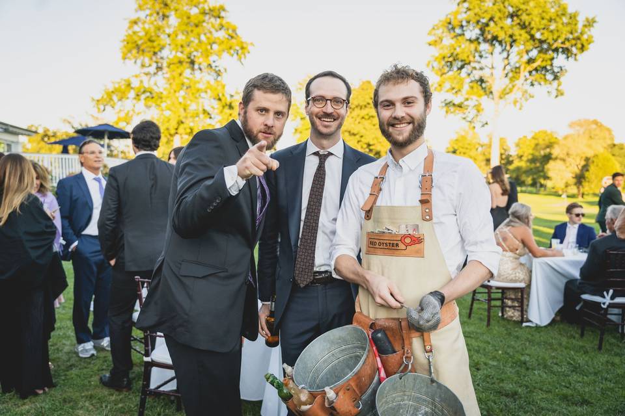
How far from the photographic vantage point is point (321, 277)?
2225 mm

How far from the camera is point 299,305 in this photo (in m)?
2.25

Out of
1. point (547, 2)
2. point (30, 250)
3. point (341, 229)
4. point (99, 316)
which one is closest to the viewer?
point (341, 229)

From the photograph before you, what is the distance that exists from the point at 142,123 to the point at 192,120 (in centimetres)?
1648

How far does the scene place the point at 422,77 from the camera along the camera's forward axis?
6.17 feet

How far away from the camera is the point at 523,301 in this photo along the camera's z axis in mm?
6039

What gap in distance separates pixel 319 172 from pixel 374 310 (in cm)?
91

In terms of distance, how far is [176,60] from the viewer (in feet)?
65.3

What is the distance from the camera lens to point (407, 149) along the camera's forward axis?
1.90 metres

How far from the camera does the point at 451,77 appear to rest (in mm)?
20969

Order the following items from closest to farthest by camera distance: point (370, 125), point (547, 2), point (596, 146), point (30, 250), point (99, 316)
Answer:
1. point (30, 250)
2. point (99, 316)
3. point (547, 2)
4. point (370, 125)
5. point (596, 146)

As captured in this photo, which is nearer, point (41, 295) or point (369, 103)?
point (41, 295)

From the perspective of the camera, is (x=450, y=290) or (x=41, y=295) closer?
(x=450, y=290)

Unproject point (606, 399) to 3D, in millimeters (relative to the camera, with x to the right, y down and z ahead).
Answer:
(2727, 1779, 3672)

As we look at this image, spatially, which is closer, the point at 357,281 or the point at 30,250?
the point at 357,281

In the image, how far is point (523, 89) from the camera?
20.7 m

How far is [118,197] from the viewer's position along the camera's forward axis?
3775mm

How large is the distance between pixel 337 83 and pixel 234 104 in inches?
744

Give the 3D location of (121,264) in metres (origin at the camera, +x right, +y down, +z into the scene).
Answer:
(-1.81, 0.54, 3.75)

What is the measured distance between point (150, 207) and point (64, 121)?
4997cm

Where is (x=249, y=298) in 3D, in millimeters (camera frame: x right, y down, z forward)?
(-332, 475, 2068)

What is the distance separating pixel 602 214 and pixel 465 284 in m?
10.9

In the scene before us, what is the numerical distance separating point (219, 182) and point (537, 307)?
5.90 m
